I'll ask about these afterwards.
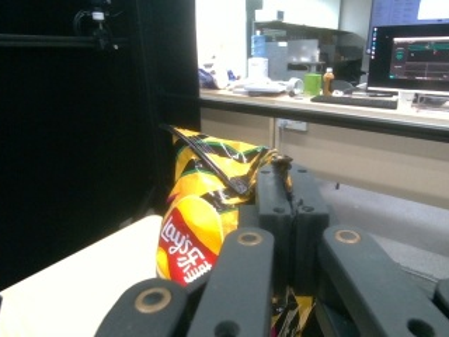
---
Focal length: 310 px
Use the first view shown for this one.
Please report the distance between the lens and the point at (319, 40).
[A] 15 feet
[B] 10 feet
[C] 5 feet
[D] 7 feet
A
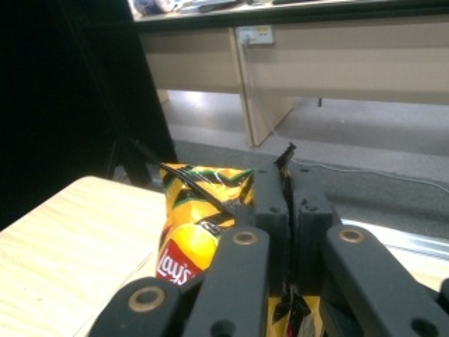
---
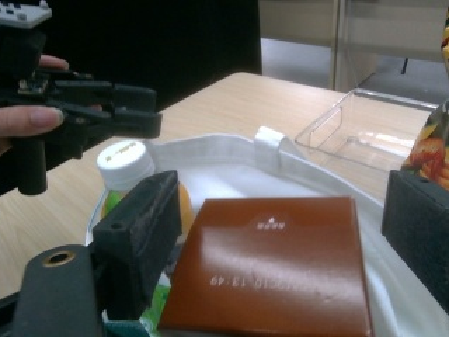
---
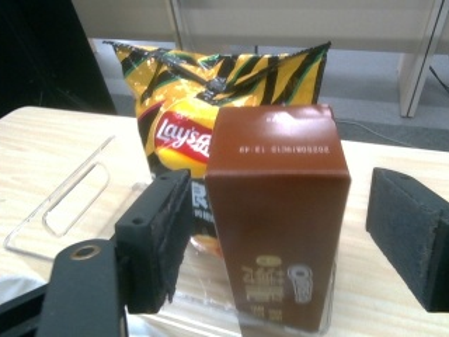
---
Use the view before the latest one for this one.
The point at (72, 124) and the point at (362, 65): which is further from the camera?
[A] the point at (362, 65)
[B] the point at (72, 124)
A
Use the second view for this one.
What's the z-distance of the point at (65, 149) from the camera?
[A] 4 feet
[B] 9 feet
A
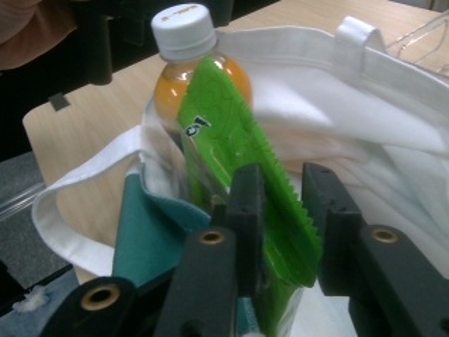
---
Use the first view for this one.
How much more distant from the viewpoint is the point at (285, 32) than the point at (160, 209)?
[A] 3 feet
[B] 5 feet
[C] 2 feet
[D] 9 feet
D
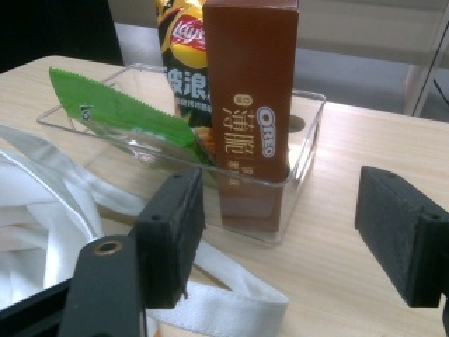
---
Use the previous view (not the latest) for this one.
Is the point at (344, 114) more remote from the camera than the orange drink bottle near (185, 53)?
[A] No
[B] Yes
B
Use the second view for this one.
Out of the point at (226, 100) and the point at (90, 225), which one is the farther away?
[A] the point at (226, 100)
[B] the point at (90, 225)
A
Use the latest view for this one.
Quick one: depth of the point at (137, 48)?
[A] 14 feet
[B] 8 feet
B
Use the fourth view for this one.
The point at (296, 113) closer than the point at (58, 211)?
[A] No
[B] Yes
B
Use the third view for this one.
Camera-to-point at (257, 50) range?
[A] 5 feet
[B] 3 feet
A
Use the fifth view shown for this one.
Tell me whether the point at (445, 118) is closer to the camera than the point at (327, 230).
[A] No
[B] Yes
A
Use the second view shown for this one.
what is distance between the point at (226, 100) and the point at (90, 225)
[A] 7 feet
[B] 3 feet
A
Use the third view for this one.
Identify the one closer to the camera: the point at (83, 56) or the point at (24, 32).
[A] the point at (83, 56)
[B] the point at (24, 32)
B
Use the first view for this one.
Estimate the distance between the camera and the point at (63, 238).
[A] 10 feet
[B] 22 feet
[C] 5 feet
C
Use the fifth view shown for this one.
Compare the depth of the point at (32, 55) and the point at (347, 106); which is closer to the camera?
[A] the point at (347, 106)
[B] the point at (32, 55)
A
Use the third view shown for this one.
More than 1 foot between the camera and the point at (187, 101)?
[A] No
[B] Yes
B
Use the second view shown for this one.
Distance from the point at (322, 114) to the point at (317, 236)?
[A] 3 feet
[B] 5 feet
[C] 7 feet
C
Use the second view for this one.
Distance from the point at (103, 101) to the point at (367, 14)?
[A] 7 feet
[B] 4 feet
B
